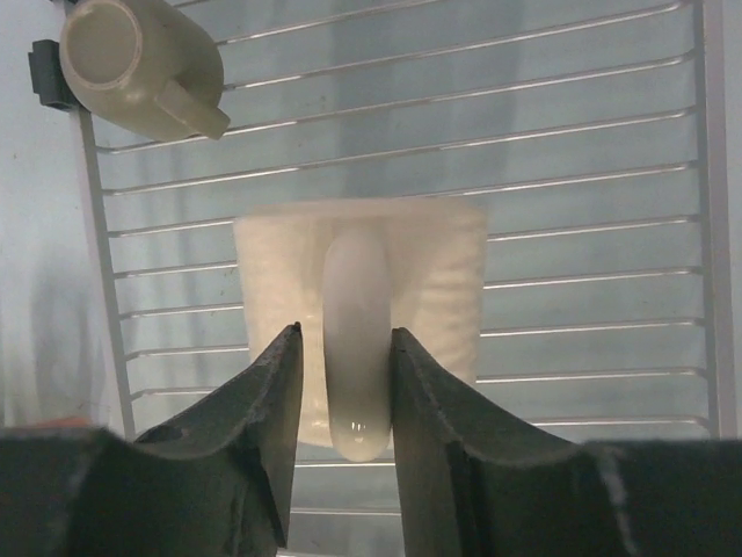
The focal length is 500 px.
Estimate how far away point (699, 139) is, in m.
0.212
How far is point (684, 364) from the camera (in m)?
0.275
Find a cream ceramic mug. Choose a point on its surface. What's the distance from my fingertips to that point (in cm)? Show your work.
Where the fingertips would meet: pixel (345, 335), depth ≈ 14.9 cm
Cream ceramic mug: pixel (139, 57), depth ≈ 21.7 cm
Ahead = object depth − fingertip depth = 21.7 − 14.9 = 6.8 cm
Right of the fingertips ≈ -9.1 cm
Down from the fingertips ≈ -11.3 cm
Total distance = √(ahead² + right² + down²) = √(6.8² + (-9.1)² + (-11.3)²) = 16.0 cm
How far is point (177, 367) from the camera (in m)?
0.339
